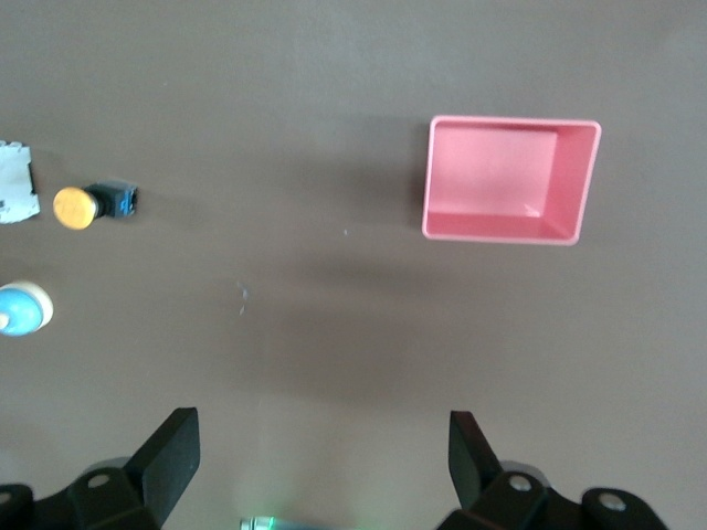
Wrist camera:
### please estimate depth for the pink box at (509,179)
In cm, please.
44.5 centimetres.

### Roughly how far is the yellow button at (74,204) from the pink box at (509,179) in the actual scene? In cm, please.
Around 42.7 centimetres.

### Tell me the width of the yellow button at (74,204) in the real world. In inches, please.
My estimate is 1.6 inches.

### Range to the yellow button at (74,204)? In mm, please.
The yellow button at (74,204) sits about 395 millimetres away.

